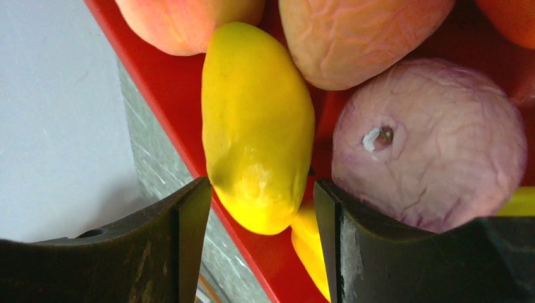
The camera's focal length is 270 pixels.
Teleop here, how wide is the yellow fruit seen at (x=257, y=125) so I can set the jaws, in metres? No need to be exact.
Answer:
approx. 0.05 metres
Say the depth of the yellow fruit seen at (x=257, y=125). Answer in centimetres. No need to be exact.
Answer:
approx. 11 centimetres
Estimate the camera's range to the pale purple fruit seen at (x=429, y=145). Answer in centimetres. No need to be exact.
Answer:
approx. 9 centimetres
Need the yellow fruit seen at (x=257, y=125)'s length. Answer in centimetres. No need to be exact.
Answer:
approx. 10 centimetres
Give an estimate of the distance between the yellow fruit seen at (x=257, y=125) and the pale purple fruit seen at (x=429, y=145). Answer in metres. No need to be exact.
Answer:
approx. 0.06 metres
